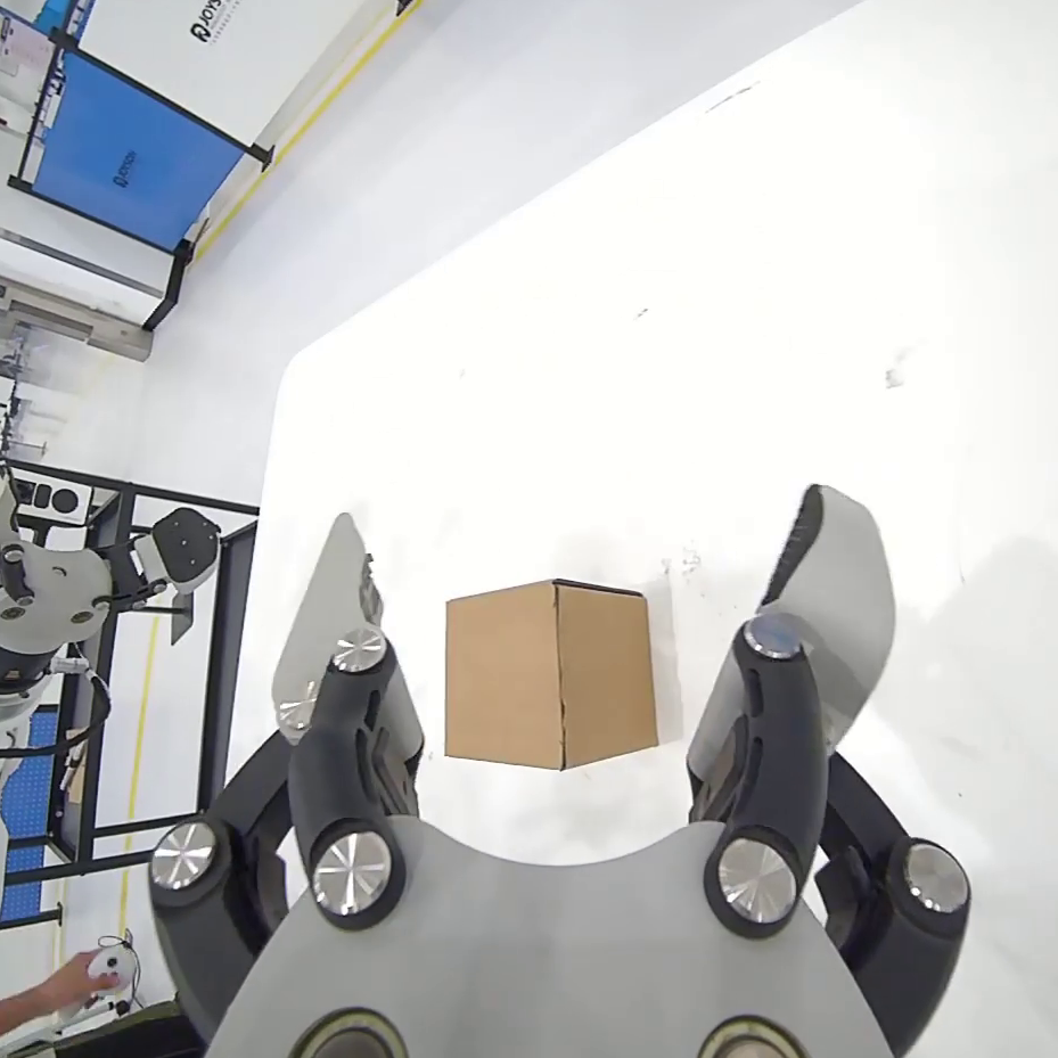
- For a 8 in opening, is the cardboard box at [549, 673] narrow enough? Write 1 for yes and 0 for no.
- 1
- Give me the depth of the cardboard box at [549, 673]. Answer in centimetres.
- 25.3 cm
